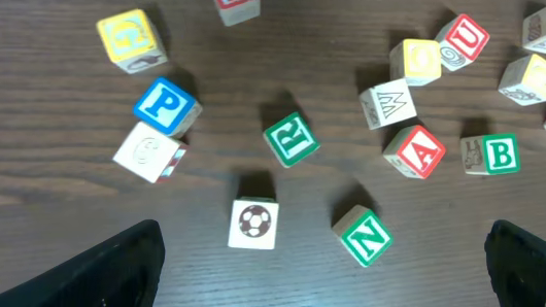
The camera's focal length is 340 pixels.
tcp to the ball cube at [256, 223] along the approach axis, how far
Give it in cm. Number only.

9.8

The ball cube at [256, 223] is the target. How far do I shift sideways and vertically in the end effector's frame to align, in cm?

left by 4.3 and down by 8.5

